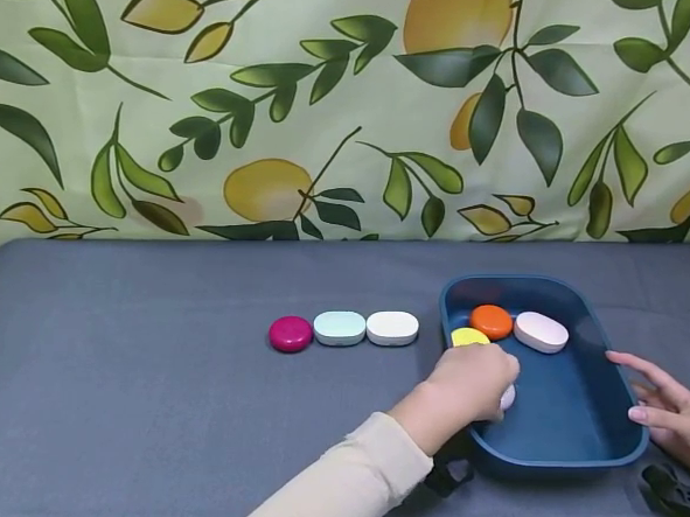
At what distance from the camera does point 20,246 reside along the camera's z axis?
2.424 feet

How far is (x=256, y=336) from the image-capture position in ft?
2.076

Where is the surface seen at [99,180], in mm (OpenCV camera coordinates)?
(-296, -105, 654)

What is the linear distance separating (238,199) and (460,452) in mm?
417

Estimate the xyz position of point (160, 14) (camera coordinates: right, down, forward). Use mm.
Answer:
(-175, -258, 513)

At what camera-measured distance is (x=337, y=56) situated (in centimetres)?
51.7

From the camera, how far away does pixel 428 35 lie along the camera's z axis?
0.512 metres

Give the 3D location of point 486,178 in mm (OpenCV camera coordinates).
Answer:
(181, -114, 688)

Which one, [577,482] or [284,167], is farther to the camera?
[284,167]

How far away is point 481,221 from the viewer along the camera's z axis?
0.737m

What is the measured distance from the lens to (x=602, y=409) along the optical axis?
0.553 meters

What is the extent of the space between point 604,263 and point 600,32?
0.333m

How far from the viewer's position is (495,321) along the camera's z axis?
62.9 centimetres

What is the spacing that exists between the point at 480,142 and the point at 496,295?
20.3 centimetres

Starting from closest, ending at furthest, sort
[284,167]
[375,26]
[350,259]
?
[375,26] < [284,167] < [350,259]

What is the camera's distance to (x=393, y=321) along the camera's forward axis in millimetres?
621

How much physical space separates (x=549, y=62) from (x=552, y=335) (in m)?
0.330

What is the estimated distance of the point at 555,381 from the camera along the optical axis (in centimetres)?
58.1

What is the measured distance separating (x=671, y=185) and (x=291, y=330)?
50.4 cm

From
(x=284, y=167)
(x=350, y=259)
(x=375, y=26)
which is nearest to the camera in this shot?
(x=375, y=26)

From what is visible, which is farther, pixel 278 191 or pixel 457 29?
pixel 278 191

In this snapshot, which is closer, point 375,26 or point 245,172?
point 375,26

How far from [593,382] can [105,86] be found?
2.061 ft
